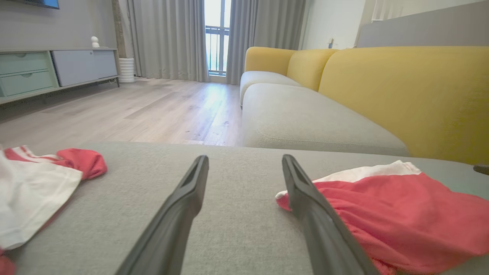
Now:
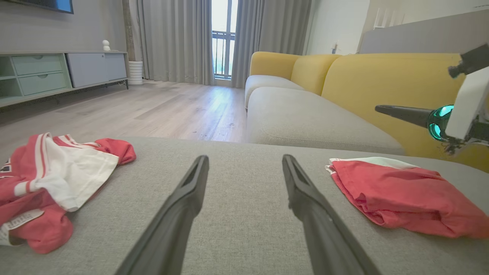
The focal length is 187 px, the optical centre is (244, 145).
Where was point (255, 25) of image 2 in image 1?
[249, 19]
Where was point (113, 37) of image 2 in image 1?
[102, 33]
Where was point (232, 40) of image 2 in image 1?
[226, 35]
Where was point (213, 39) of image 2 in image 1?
[206, 34]
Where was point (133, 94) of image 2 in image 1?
[124, 92]
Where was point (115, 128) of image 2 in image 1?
[104, 129]
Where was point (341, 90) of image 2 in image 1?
[339, 86]
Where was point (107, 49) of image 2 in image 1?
[96, 45]
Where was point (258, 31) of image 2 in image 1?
[253, 26]
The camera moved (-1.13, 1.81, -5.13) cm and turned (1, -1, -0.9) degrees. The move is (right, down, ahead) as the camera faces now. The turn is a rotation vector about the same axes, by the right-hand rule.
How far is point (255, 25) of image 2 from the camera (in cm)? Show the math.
Match in image 1: (249, 19)
Lens distortion: small
With the camera's turn undone = (249, 19) rotated by (-1, 1, 0.9) degrees = (254, 24)
Disparity in x = 254 - 255 = -1 px, too small to triangulate
Depth by eye ≈ 324.2 cm
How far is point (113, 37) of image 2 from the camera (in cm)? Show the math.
Match in image 1: (102, 33)
Lens distortion: too large to triangulate
Depth by eye ≈ 266.5 cm
